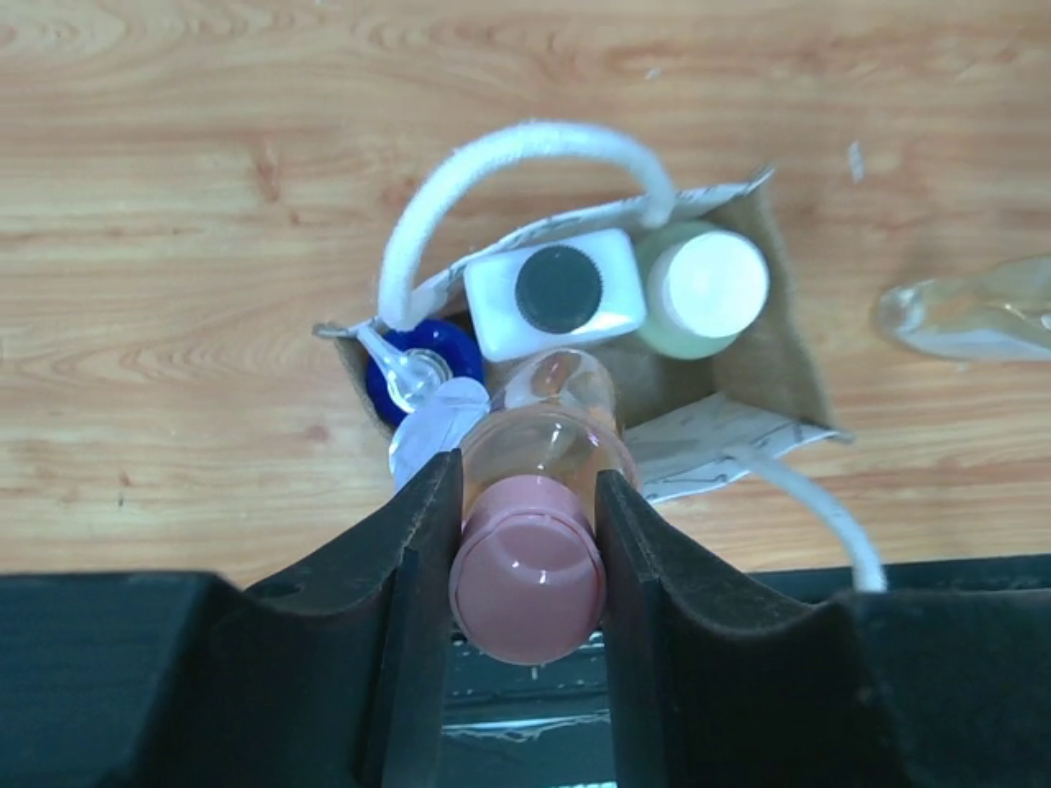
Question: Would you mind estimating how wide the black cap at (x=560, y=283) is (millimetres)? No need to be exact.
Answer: 35 millimetres.

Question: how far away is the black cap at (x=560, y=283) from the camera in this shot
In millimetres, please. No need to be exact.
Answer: 266 millimetres.

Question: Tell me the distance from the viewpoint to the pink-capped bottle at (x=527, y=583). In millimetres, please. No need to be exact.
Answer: 116 millimetres.

